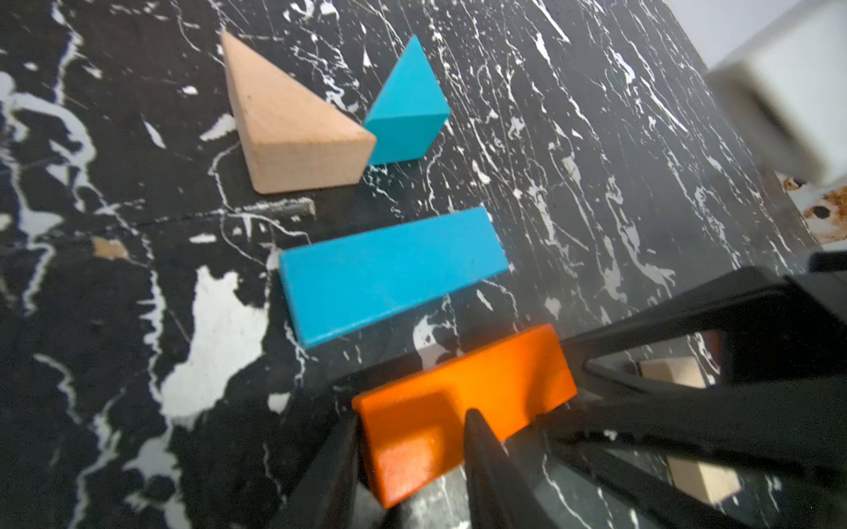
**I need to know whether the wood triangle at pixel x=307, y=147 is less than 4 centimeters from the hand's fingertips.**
no

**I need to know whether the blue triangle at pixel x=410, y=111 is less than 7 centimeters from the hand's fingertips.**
no

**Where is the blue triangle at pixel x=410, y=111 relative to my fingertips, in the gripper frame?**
0.2 centimeters left, 8.3 centimeters up, 6.3 centimeters forward

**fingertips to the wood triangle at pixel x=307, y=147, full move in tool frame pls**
3.5 centimeters left, 7.4 centimeters up, 3.9 centimeters forward

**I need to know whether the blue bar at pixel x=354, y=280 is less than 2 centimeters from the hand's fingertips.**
no

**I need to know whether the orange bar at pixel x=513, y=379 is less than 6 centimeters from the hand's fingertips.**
yes

